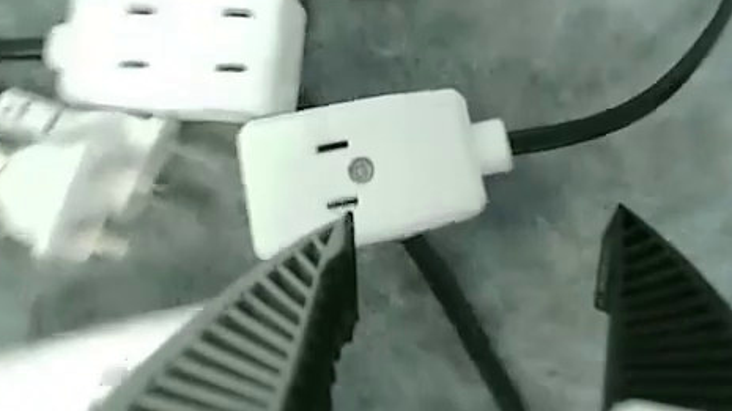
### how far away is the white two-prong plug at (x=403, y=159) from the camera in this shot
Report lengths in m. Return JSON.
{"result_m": 0.146}

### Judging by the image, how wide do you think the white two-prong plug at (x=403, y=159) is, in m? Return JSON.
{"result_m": 0.029}

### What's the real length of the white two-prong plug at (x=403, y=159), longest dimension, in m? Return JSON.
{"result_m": 0.057}

